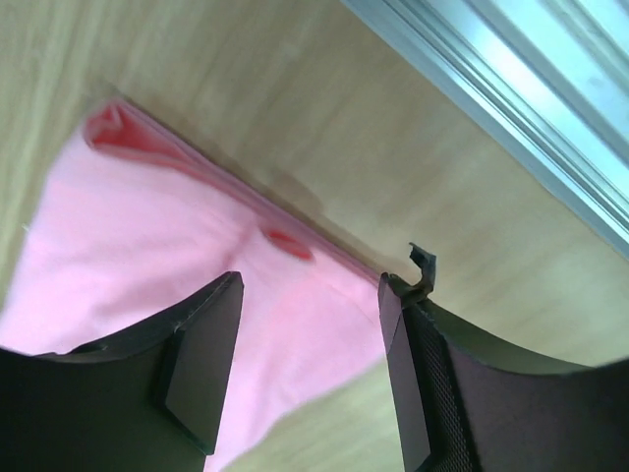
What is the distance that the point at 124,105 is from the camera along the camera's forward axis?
0.157 meters

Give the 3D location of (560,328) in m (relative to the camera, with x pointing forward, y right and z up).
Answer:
(0.202, 0.130, -0.050)

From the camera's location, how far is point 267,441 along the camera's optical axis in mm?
309

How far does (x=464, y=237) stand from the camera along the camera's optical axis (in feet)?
0.578

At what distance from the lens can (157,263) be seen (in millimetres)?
205

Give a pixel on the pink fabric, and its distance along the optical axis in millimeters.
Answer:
(128, 247), 201 millimeters

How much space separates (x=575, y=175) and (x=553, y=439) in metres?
0.153

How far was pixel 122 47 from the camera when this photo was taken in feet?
0.476

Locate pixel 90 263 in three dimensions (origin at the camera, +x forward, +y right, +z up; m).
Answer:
(0.211, -0.124, -0.015)

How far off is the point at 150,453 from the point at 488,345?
72mm

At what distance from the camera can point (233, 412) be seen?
0.287m

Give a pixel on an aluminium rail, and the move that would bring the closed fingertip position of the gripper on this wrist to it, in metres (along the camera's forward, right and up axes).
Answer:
(511,108), offset (0.005, 0.082, 0.069)

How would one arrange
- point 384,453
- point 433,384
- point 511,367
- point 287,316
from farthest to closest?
point 384,453 > point 287,316 > point 433,384 > point 511,367

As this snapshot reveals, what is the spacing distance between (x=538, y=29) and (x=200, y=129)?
141 mm

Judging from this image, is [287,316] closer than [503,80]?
No

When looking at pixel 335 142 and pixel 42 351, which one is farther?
pixel 42 351

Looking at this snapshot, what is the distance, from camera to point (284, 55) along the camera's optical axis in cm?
14.0

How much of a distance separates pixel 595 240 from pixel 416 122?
10.0 cm

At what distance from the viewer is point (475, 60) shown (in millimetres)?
145
